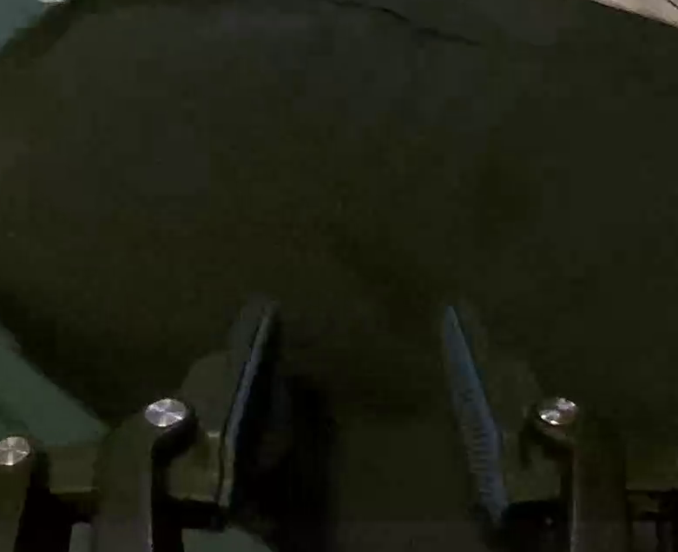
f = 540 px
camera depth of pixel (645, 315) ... 145 mm
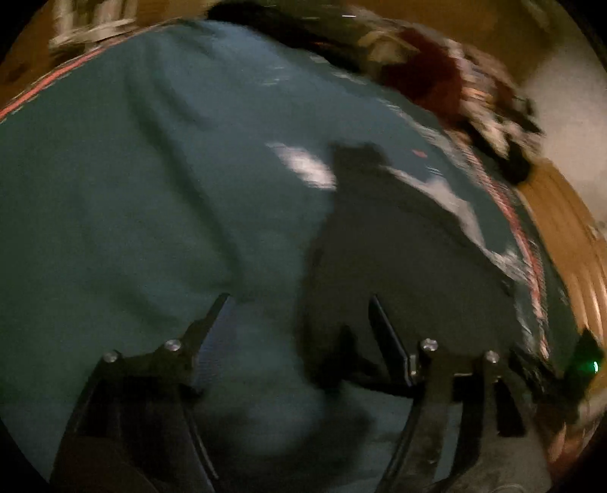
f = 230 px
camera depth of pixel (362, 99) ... 492 mm
